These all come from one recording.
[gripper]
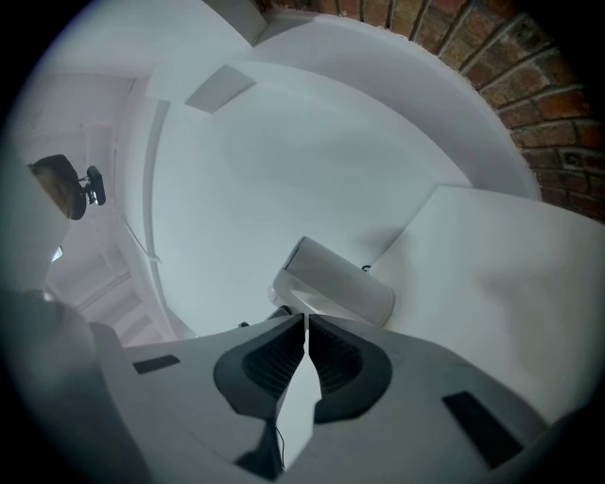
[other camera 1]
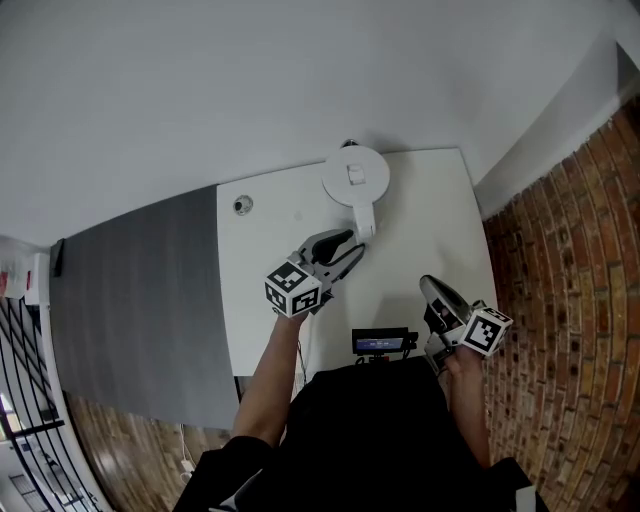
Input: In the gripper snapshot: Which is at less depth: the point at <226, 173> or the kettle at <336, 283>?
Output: The kettle at <336, 283>.
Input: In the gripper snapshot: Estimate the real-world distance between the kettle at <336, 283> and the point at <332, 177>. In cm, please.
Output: 30.5 centimetres.
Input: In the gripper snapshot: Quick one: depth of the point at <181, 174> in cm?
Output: 52.6 centimetres.
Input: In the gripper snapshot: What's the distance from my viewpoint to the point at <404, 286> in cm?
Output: 27.3 centimetres.
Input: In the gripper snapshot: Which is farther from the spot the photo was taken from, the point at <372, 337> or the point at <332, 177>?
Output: The point at <332, 177>.
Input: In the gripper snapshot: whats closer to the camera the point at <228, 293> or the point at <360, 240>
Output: The point at <360, 240>.
